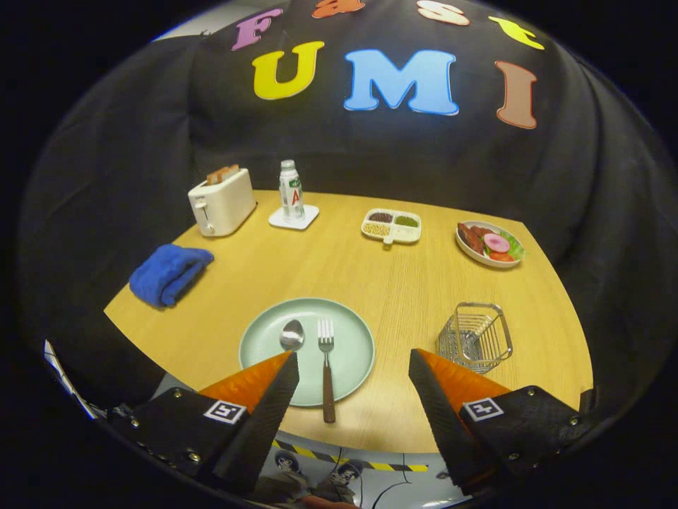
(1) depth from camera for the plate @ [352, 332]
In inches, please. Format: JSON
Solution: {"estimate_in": 13.3}
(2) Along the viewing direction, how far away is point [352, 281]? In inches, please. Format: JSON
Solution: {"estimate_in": 17.3}
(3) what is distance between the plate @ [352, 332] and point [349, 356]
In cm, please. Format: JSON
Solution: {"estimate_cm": 4.7}
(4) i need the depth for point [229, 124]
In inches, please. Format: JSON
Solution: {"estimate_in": 28.9}
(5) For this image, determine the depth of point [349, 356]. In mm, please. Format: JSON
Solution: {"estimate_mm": 301}
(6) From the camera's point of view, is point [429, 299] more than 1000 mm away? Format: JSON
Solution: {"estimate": false}
